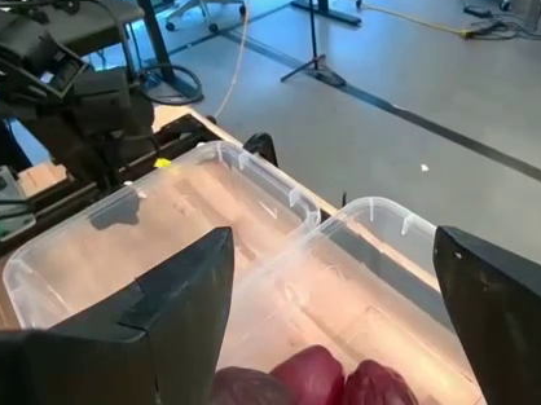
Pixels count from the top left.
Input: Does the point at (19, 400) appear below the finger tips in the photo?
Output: Yes.
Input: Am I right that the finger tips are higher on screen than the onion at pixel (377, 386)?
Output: Yes.
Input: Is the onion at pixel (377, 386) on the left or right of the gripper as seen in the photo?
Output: Right.
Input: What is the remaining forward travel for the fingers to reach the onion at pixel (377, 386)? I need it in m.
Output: 0.168m.
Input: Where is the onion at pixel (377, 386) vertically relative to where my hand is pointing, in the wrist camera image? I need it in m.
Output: Down: 0.234m.
